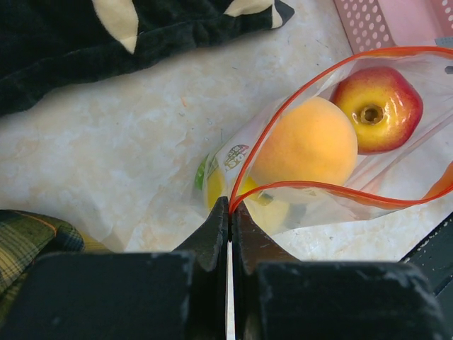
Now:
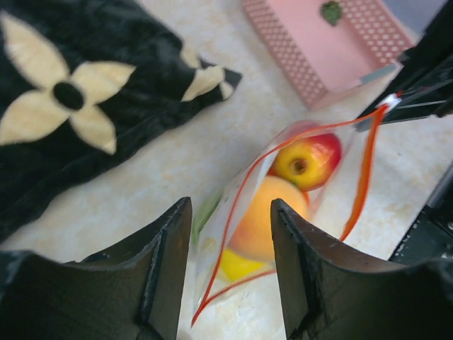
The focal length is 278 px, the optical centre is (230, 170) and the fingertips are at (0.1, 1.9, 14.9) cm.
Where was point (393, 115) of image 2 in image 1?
out of view
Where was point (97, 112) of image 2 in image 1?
out of view
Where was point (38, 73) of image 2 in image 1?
out of view
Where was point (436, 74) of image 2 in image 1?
out of view
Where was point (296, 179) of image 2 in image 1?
[358, 130]
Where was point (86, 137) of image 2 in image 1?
[104, 19]
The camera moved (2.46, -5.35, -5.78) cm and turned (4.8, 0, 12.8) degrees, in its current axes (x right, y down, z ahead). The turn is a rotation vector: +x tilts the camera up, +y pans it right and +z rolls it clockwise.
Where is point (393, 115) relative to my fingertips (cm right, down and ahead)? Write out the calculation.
Same point in image 1: out of view, so can't triangulate
Estimated depth: about 26.0 cm
Right of the camera: about 15.5 cm
Down from the camera: about -5.3 cm
Offset = (right, down, depth) - fingertips = (15.5, -5.3, 26.0) - (0.1, 1.9, 14.9) = (15.4, -7.2, 11.1) cm
Between the fingers? no
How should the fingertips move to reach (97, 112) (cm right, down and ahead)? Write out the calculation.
Same point in image 1: out of view, so can't triangulate
Estimated depth: about 32.5 cm
Right of the camera: about -15.7 cm
Down from the camera: about -6.9 cm
Offset = (right, down, depth) - fingertips = (-15.7, -6.9, 32.5) - (0.1, 1.9, 14.9) = (-15.8, -8.8, 17.6) cm
Between the fingers? no
